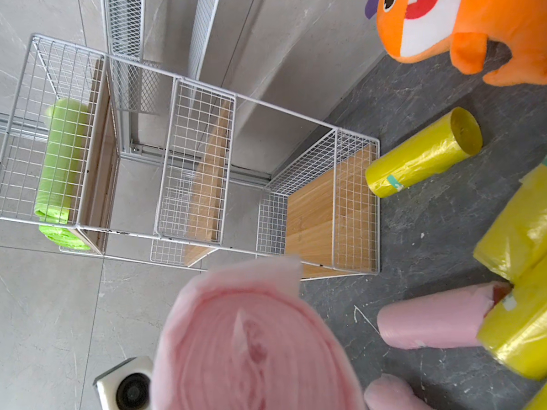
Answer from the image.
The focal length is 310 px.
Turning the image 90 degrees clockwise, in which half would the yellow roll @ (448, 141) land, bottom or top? Bottom.
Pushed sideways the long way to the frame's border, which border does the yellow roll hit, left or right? Left.
